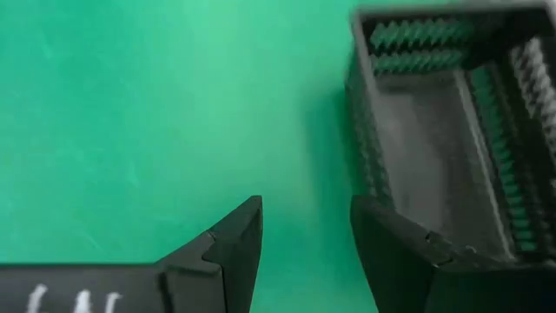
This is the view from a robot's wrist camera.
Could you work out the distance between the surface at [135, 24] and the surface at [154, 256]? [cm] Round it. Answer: 14 centimetres
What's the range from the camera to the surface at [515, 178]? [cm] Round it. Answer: 16 centimetres
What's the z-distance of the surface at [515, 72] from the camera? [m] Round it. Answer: 0.15 metres
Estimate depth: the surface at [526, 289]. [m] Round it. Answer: 0.04 metres
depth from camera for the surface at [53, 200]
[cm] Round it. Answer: 14 centimetres
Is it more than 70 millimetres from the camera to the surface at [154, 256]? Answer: yes
